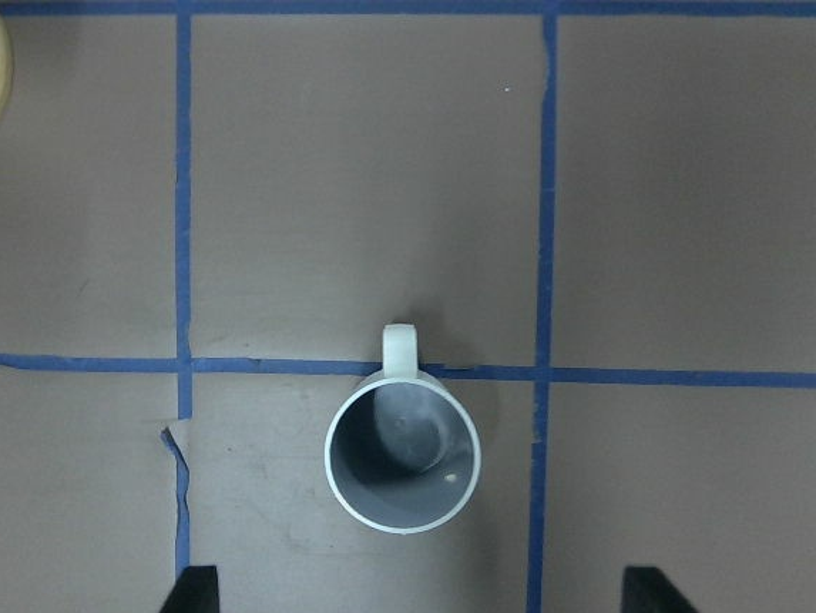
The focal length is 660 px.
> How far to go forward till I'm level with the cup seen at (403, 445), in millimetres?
282 millimetres
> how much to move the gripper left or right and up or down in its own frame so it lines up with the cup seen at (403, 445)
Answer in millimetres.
12 millimetres right; 43 millimetres down
